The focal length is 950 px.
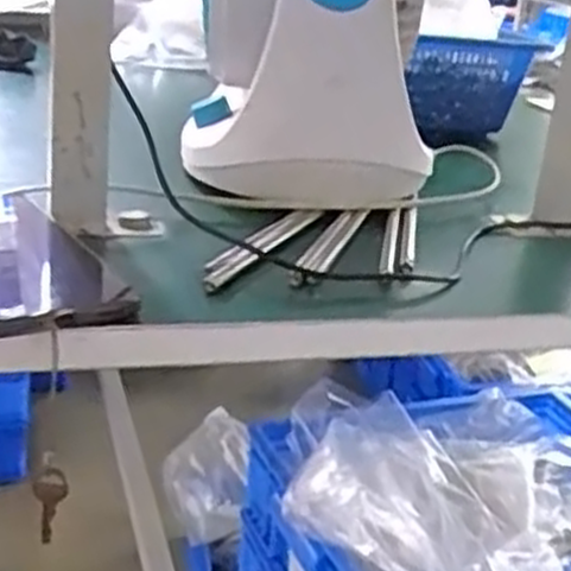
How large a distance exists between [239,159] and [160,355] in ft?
0.734

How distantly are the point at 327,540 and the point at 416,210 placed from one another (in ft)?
1.099

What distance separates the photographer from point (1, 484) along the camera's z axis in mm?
1583

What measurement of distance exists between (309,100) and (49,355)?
25.9 cm

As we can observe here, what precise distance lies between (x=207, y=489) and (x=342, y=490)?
0.585 m

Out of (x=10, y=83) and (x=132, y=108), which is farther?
(x=10, y=83)

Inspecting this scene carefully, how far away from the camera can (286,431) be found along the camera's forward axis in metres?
1.023

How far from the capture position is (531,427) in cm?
109.1

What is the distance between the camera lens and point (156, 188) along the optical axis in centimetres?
56.1

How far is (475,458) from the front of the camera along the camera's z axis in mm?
1017

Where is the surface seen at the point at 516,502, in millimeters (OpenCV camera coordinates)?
(231, 216, 950)

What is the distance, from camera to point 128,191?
566 millimetres

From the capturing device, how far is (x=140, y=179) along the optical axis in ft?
1.831

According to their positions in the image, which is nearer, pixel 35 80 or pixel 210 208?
pixel 210 208

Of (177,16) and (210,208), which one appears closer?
(210,208)

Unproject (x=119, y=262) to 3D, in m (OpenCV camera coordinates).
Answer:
(-0.087, -0.012, 0.502)

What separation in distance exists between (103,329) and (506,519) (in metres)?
0.629

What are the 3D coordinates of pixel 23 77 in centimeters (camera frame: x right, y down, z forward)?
(-28.3, -22.4, 102.2)

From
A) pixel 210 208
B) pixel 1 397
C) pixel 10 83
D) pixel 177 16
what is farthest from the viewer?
pixel 1 397

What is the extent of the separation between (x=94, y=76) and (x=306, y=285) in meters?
0.158

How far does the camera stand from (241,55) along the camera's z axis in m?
0.629

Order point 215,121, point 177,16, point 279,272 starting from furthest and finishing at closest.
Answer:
point 177,16, point 215,121, point 279,272

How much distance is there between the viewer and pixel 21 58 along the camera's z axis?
3.395 feet
